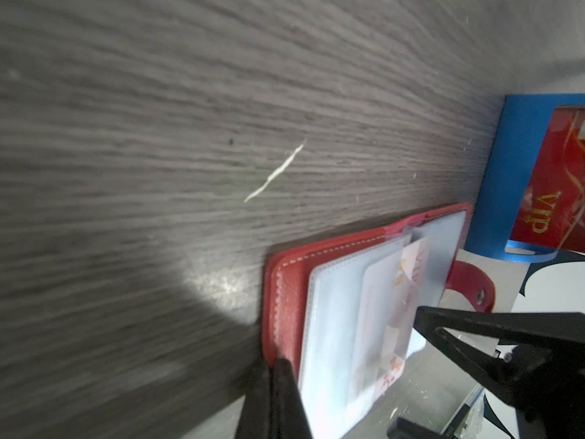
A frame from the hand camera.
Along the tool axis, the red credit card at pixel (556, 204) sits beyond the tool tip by 10.3 centimetres.
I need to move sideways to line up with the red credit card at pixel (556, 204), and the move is 19.6 centimetres to the right.
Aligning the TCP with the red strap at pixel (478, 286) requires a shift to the right.
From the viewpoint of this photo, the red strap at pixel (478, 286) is 15.8 centimetres away.
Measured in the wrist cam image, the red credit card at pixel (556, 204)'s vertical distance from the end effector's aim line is 1.8 centimetres up.
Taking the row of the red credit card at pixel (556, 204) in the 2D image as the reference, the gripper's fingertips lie below it.
